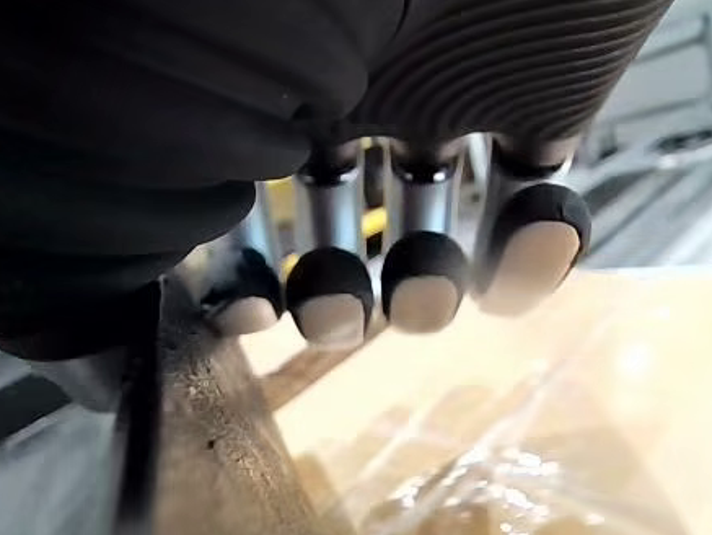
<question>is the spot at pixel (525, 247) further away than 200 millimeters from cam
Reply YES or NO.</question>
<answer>NO</answer>
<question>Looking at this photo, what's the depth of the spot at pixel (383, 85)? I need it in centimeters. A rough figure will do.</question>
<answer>8 centimeters</answer>
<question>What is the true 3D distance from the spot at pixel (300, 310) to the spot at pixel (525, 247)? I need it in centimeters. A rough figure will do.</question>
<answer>5 centimeters</answer>
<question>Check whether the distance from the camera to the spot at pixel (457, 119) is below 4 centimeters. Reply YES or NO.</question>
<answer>NO</answer>
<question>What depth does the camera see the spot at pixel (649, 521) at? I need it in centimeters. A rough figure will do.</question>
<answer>13 centimeters</answer>
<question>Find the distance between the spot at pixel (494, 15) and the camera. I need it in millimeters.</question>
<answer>65 millimeters</answer>
